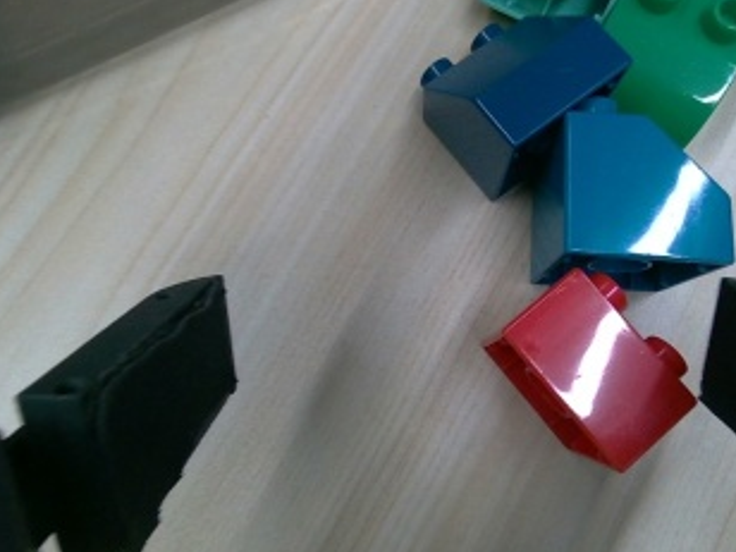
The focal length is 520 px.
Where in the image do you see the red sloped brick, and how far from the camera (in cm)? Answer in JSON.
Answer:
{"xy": [591, 371], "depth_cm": 8.8}

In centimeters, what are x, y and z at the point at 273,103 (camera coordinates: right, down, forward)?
(-2.5, -4.6, 14.1)

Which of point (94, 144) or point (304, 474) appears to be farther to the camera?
point (94, 144)

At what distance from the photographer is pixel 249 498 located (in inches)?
4.79

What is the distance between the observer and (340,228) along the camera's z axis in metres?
0.132

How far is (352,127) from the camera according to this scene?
137 millimetres

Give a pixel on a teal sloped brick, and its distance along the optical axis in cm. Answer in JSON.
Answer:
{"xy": [629, 201], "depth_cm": 9.4}

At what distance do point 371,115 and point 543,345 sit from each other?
78 millimetres

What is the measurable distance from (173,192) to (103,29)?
0.170 feet

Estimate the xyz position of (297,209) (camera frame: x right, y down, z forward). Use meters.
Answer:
(-0.017, -0.017, 0.134)

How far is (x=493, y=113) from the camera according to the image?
100 mm

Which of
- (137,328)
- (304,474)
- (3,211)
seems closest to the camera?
(137,328)

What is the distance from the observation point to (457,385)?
12.1 cm

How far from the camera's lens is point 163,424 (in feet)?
0.240

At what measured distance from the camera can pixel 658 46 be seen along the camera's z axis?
11.3cm

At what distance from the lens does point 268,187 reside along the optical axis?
0.446 ft

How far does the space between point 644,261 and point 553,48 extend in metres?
0.047

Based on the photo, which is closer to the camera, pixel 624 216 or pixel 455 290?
pixel 624 216

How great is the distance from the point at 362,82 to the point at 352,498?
0.342ft
